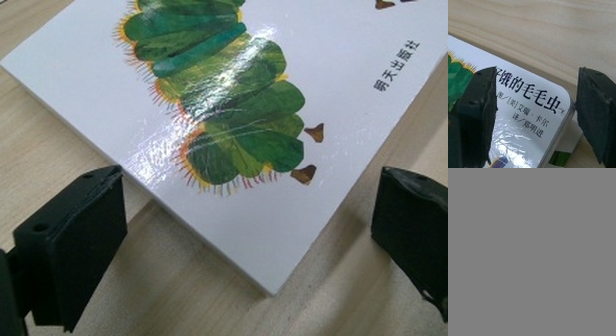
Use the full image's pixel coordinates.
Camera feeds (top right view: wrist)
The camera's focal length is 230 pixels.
the spot at x=468, y=130 distance from viewpoint - 0.073 metres.
more distant of the spot at x=522, y=116 / the spot at x=586, y=33 - The spot at x=586, y=33.
estimated depth of the spot at x=576, y=83 - 0.147 metres.
range offset the spot at x=488, y=50 behind the spot at x=522, y=108 - 0.064 metres.
depth to the spot at x=615, y=160 - 0.076 metres.
the spot at x=522, y=108 / the spot at x=522, y=116 distance - 0.005 metres.
the spot at x=615, y=160–the spot at x=586, y=33 distance - 0.098 metres.
